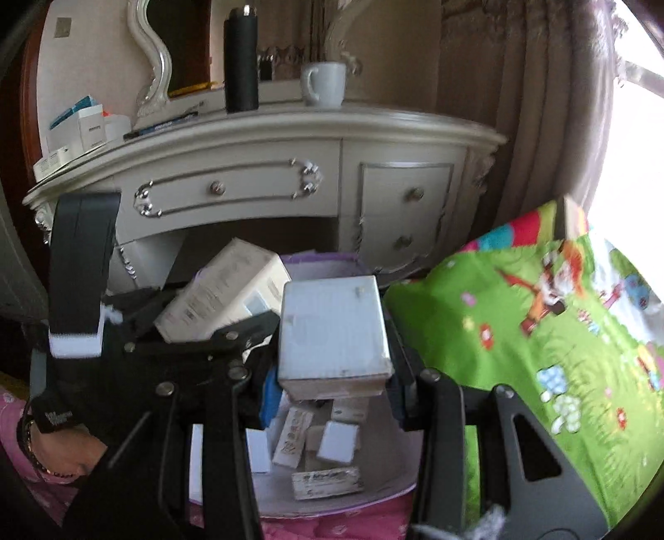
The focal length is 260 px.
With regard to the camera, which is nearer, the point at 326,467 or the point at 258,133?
the point at 326,467

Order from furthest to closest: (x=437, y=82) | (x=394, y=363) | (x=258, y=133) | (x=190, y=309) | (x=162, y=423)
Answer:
(x=437, y=82) > (x=258, y=133) > (x=190, y=309) > (x=394, y=363) > (x=162, y=423)

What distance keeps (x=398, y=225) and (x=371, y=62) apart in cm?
58.7

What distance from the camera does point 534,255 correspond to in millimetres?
322

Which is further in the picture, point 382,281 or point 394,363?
point 382,281

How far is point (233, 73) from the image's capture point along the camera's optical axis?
34.1 cm

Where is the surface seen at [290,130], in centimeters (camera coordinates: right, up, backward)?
(-7.2, 20.8, -37.2)

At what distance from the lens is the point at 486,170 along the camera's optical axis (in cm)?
46.6

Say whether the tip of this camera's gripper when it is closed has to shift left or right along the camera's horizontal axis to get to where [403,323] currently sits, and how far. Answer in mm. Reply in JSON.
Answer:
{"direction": "right", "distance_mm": 78}

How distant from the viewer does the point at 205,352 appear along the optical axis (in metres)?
0.103

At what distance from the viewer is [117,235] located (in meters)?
0.397

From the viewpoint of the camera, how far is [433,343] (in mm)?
240

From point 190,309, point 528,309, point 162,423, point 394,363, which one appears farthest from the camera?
point 528,309

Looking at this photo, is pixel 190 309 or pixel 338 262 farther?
pixel 338 262

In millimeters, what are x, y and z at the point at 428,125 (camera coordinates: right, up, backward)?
(159, 227, -371)

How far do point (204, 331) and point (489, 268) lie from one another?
337mm

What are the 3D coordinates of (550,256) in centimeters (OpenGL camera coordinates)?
(36.5, 0.5, -31.9)

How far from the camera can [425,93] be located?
72.3cm

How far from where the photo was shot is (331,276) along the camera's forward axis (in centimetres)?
39.0

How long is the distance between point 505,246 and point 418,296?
17.1 centimetres

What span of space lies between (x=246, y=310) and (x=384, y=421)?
0.220 metres

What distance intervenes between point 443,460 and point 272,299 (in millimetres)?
140

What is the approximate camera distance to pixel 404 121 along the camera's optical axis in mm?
361

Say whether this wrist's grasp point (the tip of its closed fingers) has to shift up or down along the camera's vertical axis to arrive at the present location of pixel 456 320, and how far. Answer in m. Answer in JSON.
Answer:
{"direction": "down", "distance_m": 0.029}

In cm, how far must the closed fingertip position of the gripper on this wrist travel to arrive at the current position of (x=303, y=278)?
26.6

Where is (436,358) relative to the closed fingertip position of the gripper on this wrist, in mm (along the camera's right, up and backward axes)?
(101, -63, -98)

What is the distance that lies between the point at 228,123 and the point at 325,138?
16.5cm
